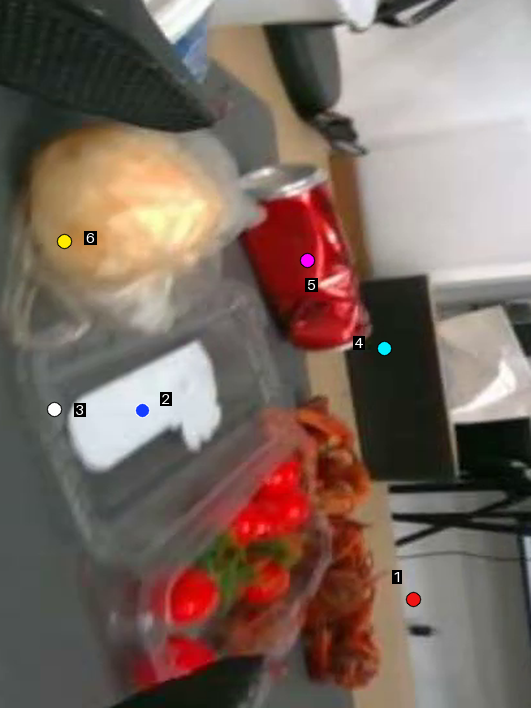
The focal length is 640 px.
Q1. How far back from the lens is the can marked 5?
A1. 47.3 cm

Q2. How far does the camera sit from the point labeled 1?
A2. 282.5 cm

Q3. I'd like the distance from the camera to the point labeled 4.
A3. 69.3 cm

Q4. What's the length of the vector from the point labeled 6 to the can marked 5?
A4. 23.0 cm

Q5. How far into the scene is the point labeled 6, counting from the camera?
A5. 26.0 cm

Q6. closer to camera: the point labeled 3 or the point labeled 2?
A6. the point labeled 3

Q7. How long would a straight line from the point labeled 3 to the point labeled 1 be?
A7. 282.4 cm

